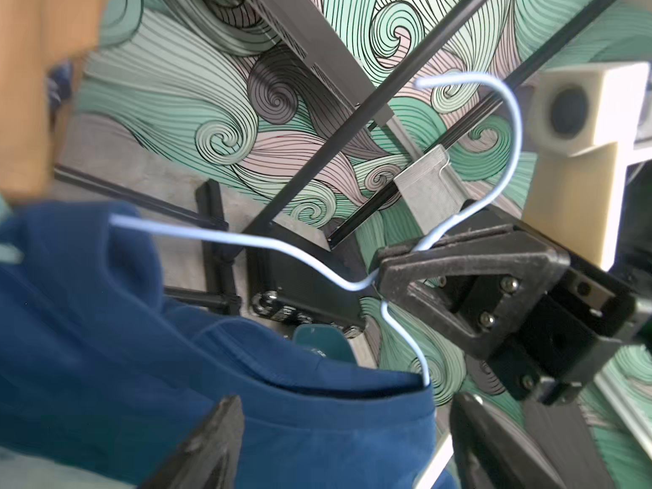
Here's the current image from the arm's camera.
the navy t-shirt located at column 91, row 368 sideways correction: Left by 104 millimetres.
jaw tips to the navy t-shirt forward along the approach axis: 19 millimetres.
